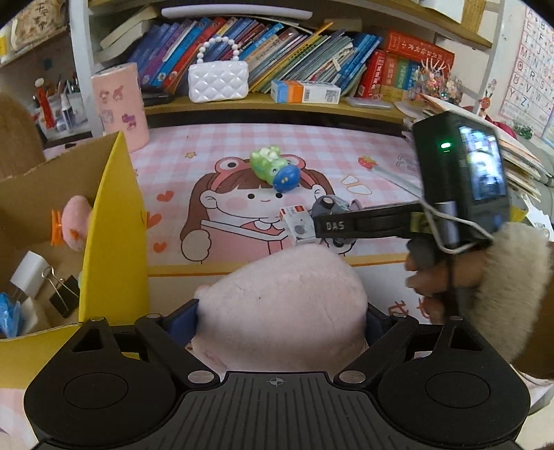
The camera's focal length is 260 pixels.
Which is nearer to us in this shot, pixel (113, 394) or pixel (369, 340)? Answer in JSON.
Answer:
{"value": "pixel (113, 394)"}
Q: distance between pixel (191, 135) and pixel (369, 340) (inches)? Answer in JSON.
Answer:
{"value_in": 18.8}
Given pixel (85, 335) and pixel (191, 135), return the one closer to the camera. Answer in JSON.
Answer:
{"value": "pixel (85, 335)"}
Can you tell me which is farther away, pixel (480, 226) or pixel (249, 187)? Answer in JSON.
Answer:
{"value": "pixel (249, 187)"}
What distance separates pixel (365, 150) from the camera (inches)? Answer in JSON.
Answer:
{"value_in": 18.3}
